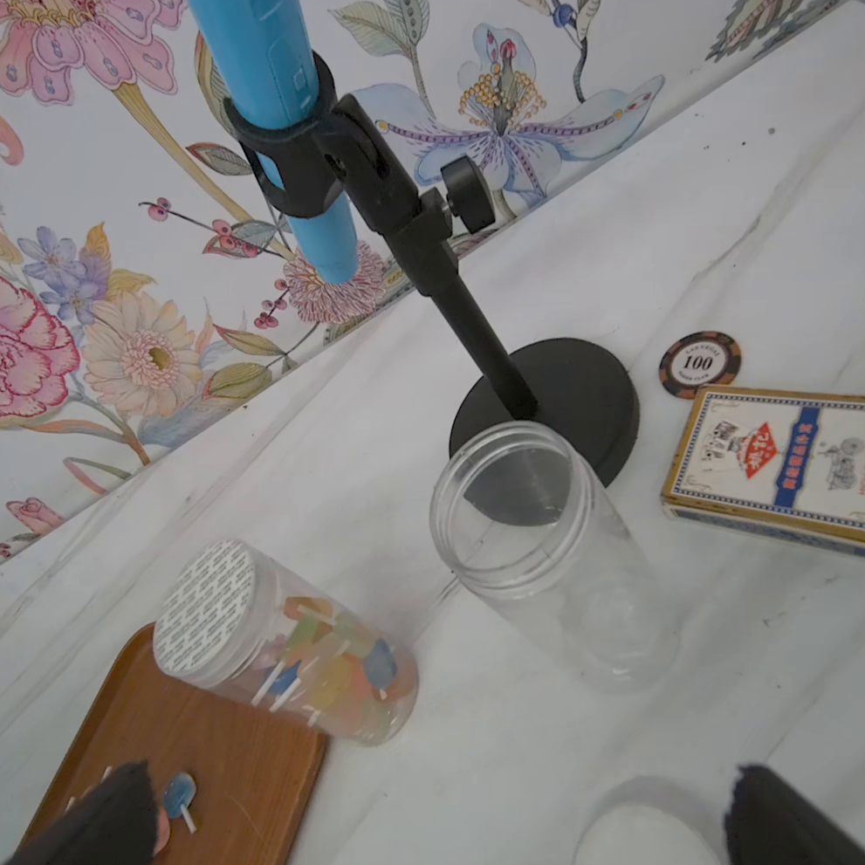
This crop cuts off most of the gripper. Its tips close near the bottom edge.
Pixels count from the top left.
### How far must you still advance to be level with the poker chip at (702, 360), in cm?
23.6 centimeters

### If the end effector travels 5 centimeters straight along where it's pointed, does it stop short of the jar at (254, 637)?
Yes

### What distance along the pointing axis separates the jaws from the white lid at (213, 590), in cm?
12.5 centimeters

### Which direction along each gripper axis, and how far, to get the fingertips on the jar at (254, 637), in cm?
Left by 7.2 centimeters, down by 6.1 centimeters, forward by 10.8 centimeters

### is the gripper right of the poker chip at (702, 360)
No

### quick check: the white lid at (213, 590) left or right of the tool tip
Left

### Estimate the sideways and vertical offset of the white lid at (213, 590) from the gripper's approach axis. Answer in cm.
Left by 9.2 centimeters, down by 5.3 centimeters

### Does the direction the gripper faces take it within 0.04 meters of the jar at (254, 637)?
No

